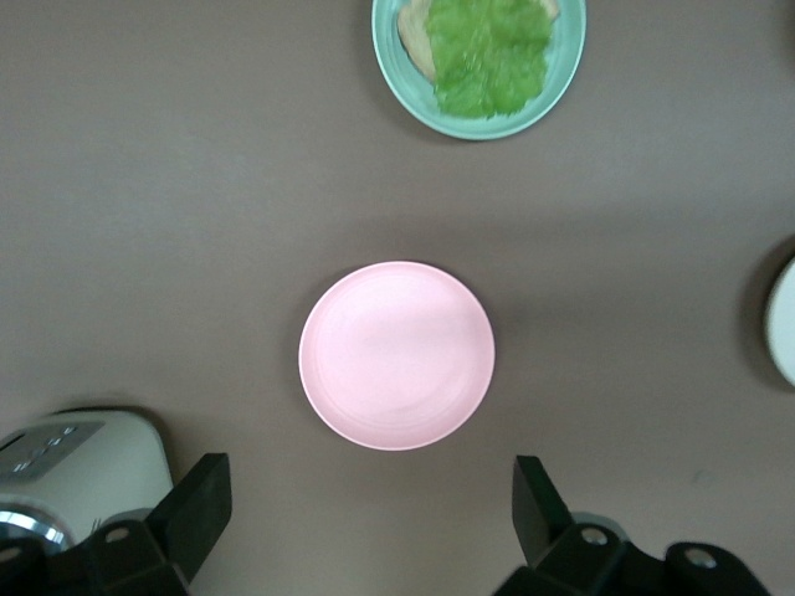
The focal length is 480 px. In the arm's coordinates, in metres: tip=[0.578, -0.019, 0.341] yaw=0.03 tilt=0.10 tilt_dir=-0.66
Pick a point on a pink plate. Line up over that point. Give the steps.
Pink plate: pixel (395, 354)
Going straight down, the gripper lands at: (365, 314)
Error right in the picture ~ 0.031 m
Error up in the picture ~ -0.045 m
Picture right, in the arm's axes = (cos(yaw), sin(yaw)) = (cos(0.03), sin(0.03)) = (1.000, 0.030)
Picture up, in the arm's axes = (-sin(yaw), cos(yaw)) = (-0.030, 1.000)
Move = error right * picture right + error up * picture up = 0.031 * (1.000, 0.030) + (-0.045) * (-0.030, 1.000) = (0.032, -0.044) m
Goal = tip + move = (0.578, -0.019) + (0.032, -0.044) = (0.610, -0.063) m
Length of the move = sqrt(0.032**2 + (-0.044)**2) = 0.054 m
Lined up before moving (within 0.02 m)? 0.054 >= 0.02, so no
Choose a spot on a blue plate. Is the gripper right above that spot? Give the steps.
Blue plate: pixel (413, 90)
Going straight down, the gripper lands at: (365, 314)
Error right in the picture ~ 0.053 m
Error up in the picture ~ 0.218 m
Picture right, in the arm's axes = (cos(yaw), sin(yaw)) = (cos(0.03), sin(0.03)) = (1.000, 0.030)
Picture up, in the arm's axes = (-sin(yaw), cos(yaw)) = (-0.030, 1.000)
Move = error right * picture right + error up * picture up = 0.053 * (1.000, 0.030) + 0.218 * (-0.030, 1.000) = (0.046, 0.220) m
Goal = tip + move = (0.578, -0.019) + (0.046, 0.220) = (0.624, 0.201) m
Length of the move = sqrt(0.046**2 + 0.220**2) = 0.225 m
Lined up (within 0.02 m)? 0.225 >= 0.02, so no
